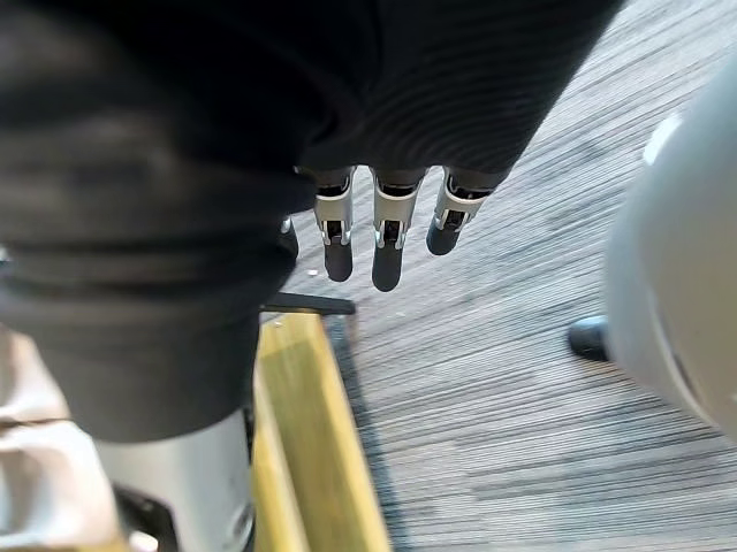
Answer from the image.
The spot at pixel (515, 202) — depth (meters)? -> 0.543m
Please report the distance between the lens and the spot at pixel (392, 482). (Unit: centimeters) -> 62.8cm
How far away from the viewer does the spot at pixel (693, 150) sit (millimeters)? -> 133mm
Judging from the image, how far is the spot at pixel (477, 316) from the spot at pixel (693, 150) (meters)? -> 0.448m
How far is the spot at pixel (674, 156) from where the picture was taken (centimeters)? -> 14.4cm
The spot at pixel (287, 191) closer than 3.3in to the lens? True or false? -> True
